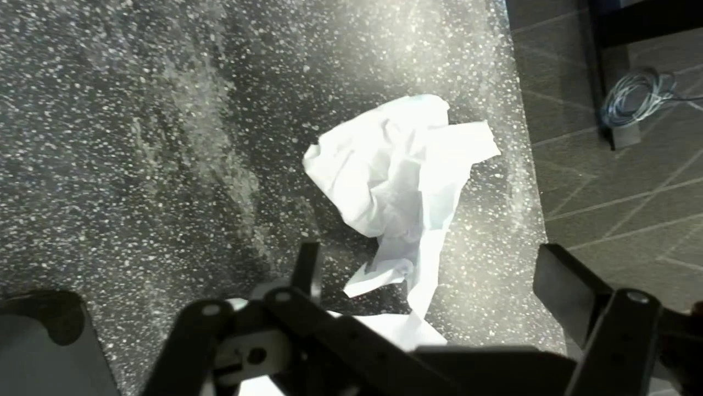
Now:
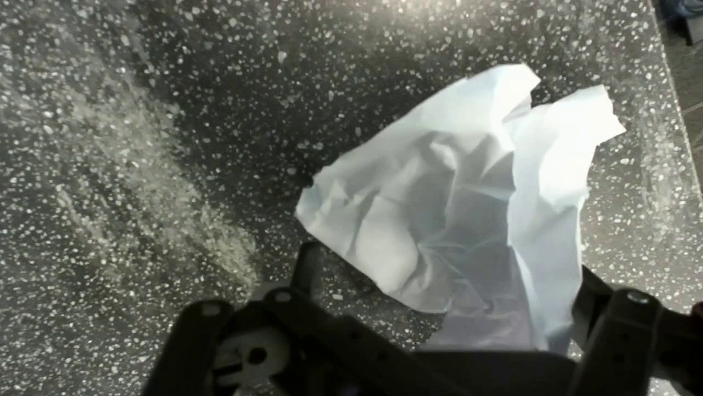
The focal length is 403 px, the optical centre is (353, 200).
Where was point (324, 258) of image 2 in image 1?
[302, 203]
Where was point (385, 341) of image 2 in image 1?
on the gripper
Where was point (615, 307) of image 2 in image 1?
on the gripper
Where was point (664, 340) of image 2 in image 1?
on the gripper
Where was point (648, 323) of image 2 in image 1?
on the gripper
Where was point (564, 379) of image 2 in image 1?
on the gripper
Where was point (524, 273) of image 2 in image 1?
[420, 207]
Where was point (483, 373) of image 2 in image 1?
on the gripper
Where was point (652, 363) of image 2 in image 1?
on the gripper
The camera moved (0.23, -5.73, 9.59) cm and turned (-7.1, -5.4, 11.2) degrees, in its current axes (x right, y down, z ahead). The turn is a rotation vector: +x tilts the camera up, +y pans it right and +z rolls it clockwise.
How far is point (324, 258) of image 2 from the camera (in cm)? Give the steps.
Same point in image 1: (302, 203)
Lens distortion: small
Without the rotation = (302, 203) rotated by (7.1, 5.4, -11.2) degrees = (337, 159)
Disparity in y = 159 - 258 = -99 px
Pixels from centre = 159 - 200 = -41 px
Depth = (focal length * move down - pixels from centre * move ahead) / disparity = (403 * (-5.73) - (-41) * 9.59) / (-99) = (-2309.19 - (-393.19)) / (-99) = -1916 / (-99) = 19.4 cm
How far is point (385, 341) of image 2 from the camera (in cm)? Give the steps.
Same point in image 1: it moves with the camera, so can't triangulate
Depth by eye ~ 9.0 cm
